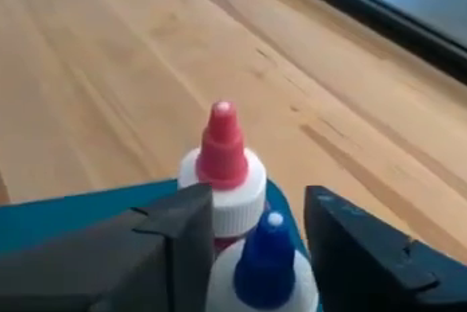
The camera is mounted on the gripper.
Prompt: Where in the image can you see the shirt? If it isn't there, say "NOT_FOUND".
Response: NOT_FOUND

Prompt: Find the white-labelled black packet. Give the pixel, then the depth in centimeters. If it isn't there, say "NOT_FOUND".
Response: NOT_FOUND

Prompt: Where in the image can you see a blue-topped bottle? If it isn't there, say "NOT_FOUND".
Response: x=265, y=276

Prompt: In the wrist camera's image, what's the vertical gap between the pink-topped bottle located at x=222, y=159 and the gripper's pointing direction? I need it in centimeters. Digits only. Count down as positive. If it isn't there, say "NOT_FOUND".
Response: -1.0

